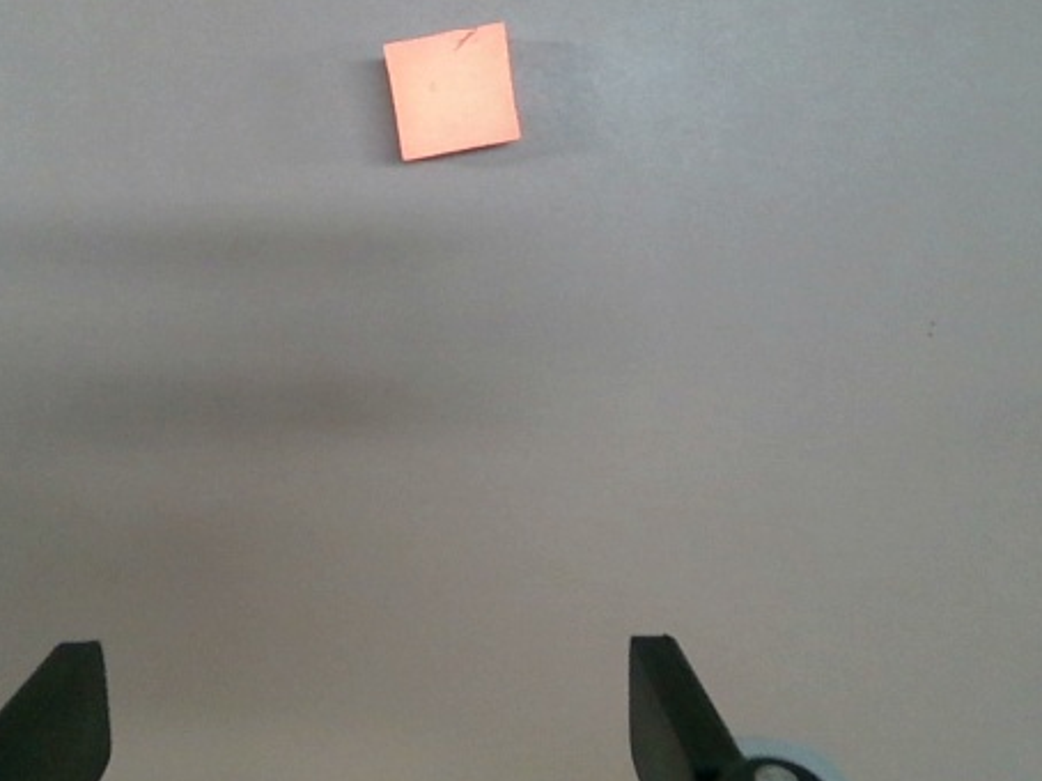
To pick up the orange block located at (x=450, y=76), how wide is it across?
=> Probably around 60 millimetres.
